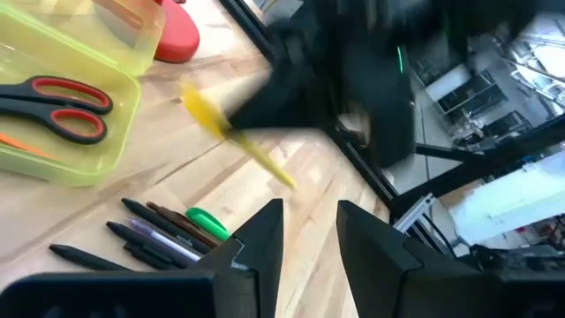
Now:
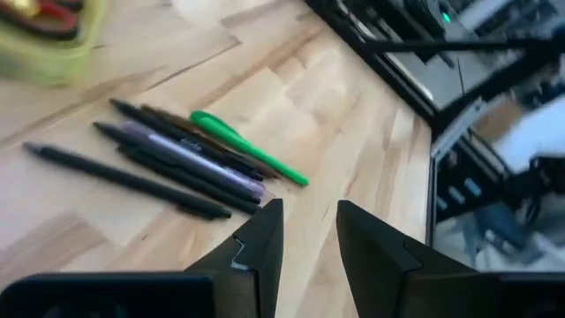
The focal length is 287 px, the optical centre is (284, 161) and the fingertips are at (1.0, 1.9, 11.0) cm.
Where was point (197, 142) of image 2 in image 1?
[189, 238]
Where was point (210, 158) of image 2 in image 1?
[199, 253]
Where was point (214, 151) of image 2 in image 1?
[203, 245]
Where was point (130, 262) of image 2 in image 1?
out of view
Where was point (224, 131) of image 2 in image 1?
[214, 225]
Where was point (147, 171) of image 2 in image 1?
[147, 268]
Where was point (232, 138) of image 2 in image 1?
[220, 232]
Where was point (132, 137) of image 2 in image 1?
[137, 235]
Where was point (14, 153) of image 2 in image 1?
[38, 254]
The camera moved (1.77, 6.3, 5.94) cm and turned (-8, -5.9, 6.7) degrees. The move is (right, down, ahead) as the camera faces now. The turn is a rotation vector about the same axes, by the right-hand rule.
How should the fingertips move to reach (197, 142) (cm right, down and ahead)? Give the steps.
Same point in image 1: (189, 238)
Lens distortion: small
With the camera's turn undone = (189, 238) rotated by (8, 5.9, -6.7) degrees = (230, 203)
Shift in y = 203 − 142 = 61 px
Pixels from centre = 203 − 161 = 42 px
Depth = (focal length × move down − pixels from centre × move ahead) ÷ shift = (287 × 6.3 − 42 × 5.94) ÷ 61 = (1808.1 − 249.48) ÷ 61 = 1558.62 ÷ 61 = 25.6 cm
Right of the camera = (x − centre x) × depth ÷ focal length = (197 − 284) × 25.6 ÷ 287 = -7.8 cm
Down from the camera = (y − centre y) × depth ÷ focal length = (142 − 161) × 25.6 ÷ 287 = -1.7 cm
From the fingertips = (right, down, depth) − fingertips = (-7.8, -1.7, 25.6) − (1.0, 1.9, 11.0) = (-8.8, -3.6, 14.6) cm
Is that point where the fingertips would close? no
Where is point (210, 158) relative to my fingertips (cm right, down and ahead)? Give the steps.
Same point in image 1: (199, 253)
Lens distortion: small
With the camera's turn undone = (199, 253) rotated by (8, 5.9, -6.7) degrees = (241, 216)
Shift in y = 216 − 158 = 58 px
Pixels from centre = 216 − 161 = 55 px
Depth = (focal length × move down − pixels from centre × move ahead) ÷ shift = (287 × 6.3 − 55 × 5.94) ÷ 58 = (1808.1 − 326.7) ÷ 58 = 1481.4 ÷ 58 = 25.5 cm
Right of the camera = (x − centre x) × depth ÷ focal length = (210 − 284) × 25.5 ÷ 287 = -6.6 cm
Down from the camera = (y − centre y) × depth ÷ focal length = (158 − 161) × 25.5 ÷ 287 = -0.3 cm
From the fingertips = (right, down, depth) − fingertips = (-6.6, -0.3, 25.5) − (1.0, 1.9, 11.0) = (-7.6, -2.2, 14.5) cm
Is that point where the fingertips would close? no
